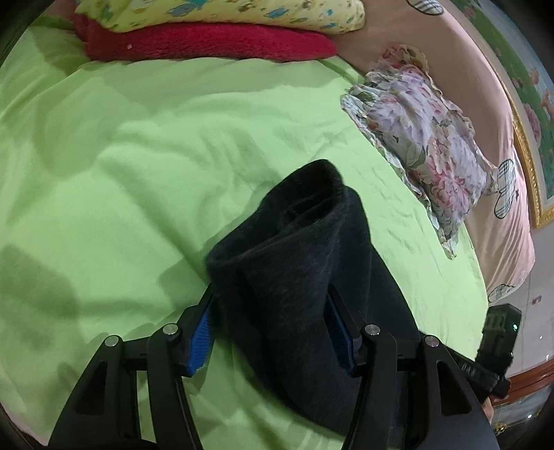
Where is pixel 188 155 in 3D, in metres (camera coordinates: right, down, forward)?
(-0.053, -0.049, 0.121)

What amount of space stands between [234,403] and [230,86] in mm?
251

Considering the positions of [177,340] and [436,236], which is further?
[436,236]

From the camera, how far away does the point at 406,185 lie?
1.134 ft

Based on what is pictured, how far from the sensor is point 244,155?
148 millimetres

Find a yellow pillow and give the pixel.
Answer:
(221, 13)

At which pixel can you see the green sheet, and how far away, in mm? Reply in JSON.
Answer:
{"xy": [145, 166], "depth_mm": 103}

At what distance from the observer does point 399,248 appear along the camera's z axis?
9.64 inches

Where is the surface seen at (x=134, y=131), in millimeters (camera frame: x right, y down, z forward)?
(-87, -64, 103)

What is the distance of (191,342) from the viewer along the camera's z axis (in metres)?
0.070

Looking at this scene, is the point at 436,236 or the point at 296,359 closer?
the point at 296,359

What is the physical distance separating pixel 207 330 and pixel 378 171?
0.301 metres

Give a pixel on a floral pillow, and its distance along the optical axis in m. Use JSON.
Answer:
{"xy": [422, 138], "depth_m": 0.307}

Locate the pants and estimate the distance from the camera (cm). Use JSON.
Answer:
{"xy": [297, 277], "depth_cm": 8.8}

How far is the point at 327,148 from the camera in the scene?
22.1 cm

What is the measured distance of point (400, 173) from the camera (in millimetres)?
338

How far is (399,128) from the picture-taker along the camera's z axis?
1.039 ft

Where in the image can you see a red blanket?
[207,41]

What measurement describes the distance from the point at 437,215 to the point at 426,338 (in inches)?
17.79

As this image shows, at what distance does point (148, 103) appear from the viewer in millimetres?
115

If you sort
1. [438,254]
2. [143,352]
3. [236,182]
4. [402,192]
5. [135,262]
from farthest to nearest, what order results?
[438,254], [402,192], [236,182], [135,262], [143,352]

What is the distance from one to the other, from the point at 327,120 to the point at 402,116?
0.205 meters
